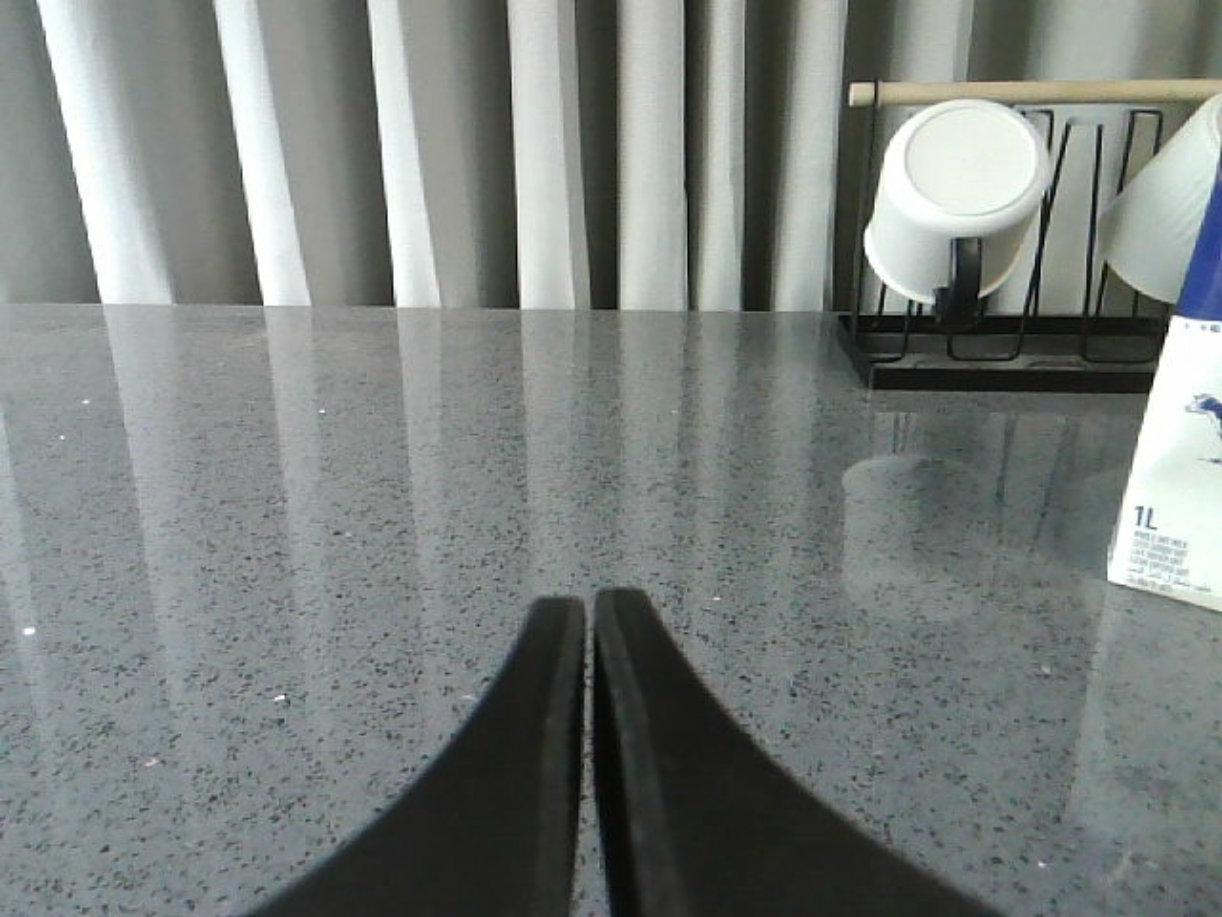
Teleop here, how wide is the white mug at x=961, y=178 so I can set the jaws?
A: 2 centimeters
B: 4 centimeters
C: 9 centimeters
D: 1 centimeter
C
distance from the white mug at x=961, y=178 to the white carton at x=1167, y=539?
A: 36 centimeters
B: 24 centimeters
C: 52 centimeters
B
